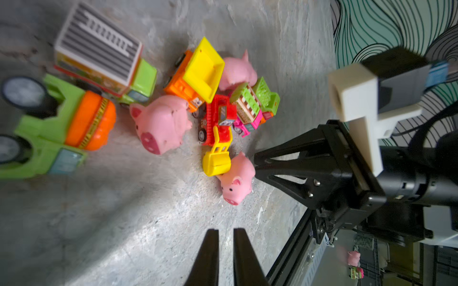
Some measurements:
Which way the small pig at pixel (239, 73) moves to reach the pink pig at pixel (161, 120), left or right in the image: left.
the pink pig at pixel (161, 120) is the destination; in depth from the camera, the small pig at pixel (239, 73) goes closer
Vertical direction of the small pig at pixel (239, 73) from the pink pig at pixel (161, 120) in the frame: up
